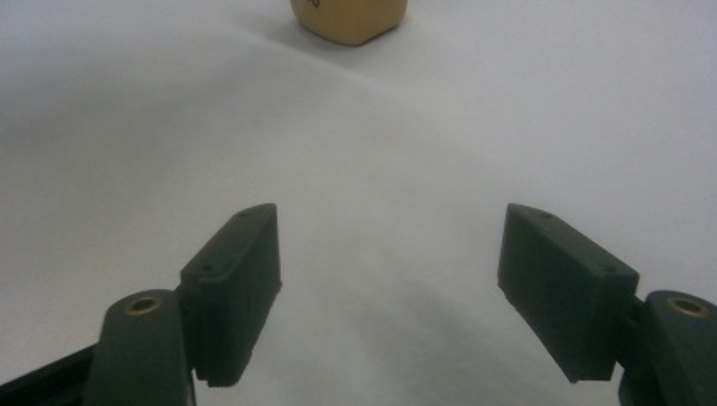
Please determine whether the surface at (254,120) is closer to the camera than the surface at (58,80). Yep.
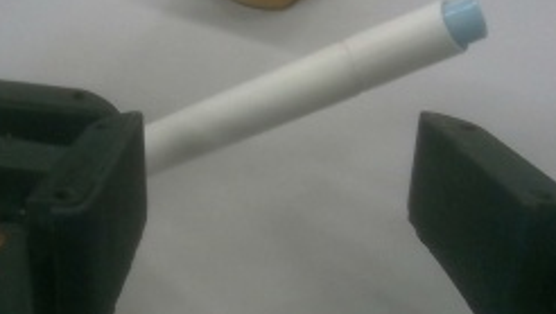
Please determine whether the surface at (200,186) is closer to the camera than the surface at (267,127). Nope.
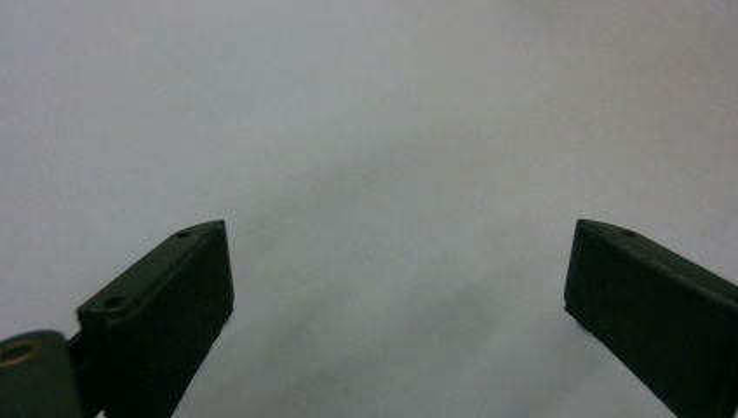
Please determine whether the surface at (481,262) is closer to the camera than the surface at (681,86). Yep.
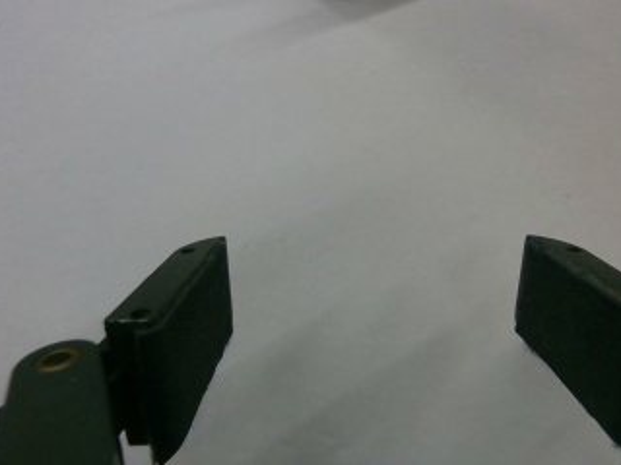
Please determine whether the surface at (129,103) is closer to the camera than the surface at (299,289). Nope.
